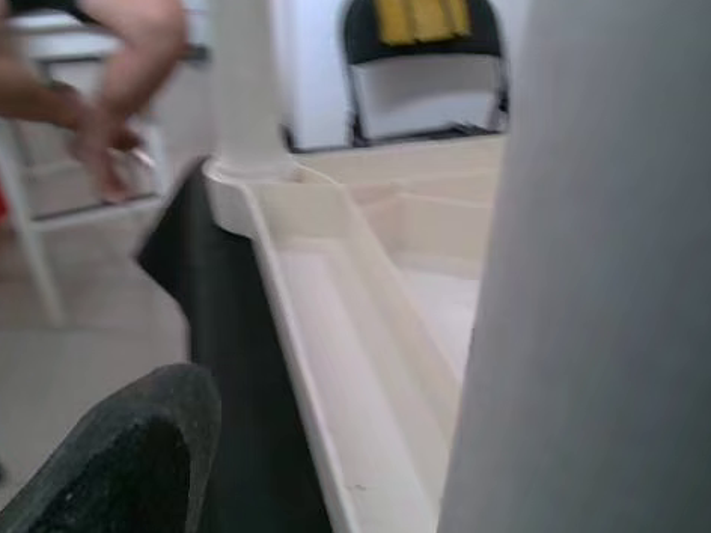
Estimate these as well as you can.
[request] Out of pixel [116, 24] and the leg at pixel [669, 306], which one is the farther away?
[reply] pixel [116, 24]
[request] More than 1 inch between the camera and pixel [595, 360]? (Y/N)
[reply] Y
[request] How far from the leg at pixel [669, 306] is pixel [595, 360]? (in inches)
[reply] ~0.3 inches
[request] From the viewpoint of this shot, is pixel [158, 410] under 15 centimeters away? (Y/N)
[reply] Y
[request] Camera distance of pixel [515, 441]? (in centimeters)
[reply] ~5.8 centimeters
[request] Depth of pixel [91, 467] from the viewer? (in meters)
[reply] ~0.063 meters
